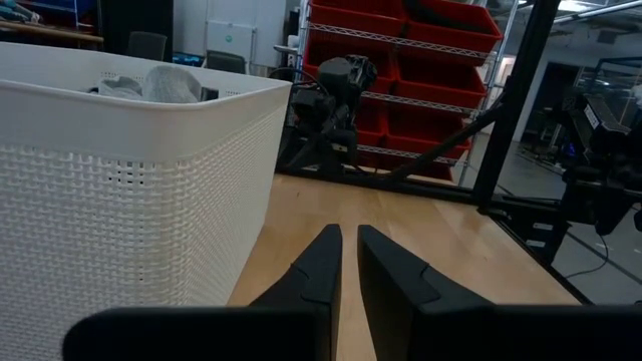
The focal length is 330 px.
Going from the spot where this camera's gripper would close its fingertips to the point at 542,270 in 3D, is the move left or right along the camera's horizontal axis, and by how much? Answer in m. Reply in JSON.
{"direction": "right", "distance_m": 0.335}

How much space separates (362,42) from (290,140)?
56.37 inches

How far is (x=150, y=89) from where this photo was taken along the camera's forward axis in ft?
1.51

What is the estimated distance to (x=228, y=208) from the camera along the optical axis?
0.24m

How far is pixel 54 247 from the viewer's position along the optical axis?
0.15 meters

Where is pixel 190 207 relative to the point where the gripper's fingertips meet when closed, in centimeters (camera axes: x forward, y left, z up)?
(5.4, 7.8, 0.7)

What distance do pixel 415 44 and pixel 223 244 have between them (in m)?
1.78

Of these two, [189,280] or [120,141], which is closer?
[120,141]

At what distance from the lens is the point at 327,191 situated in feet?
2.21

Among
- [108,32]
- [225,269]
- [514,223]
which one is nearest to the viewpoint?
[225,269]

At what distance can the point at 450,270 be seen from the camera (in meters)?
0.46

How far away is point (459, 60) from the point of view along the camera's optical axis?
1.82 metres

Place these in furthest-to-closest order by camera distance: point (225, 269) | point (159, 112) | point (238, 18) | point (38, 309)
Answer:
point (238, 18) → point (225, 269) → point (38, 309) → point (159, 112)

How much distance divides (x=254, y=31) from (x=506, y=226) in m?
4.30

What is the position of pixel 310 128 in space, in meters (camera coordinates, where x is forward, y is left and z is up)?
(0.587, 0.024, 0.099)

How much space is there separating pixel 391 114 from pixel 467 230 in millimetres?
1549

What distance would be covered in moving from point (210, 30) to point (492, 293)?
15.356ft

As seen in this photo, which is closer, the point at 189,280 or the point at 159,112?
the point at 159,112

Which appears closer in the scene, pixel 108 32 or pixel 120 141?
pixel 120 141

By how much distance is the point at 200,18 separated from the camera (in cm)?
416.6

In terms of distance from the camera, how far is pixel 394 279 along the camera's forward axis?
7.0 centimetres

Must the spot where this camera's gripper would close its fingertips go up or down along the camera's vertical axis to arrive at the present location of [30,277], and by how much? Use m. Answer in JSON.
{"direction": "down", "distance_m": 0.027}

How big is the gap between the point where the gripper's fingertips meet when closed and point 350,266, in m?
0.33

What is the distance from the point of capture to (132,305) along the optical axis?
16.4 cm

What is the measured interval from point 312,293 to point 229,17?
481.7 centimetres

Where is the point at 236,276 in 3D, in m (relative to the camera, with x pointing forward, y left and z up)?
(0.340, 0.092, -0.097)

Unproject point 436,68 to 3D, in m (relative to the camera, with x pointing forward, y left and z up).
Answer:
(1.902, -0.665, 0.677)
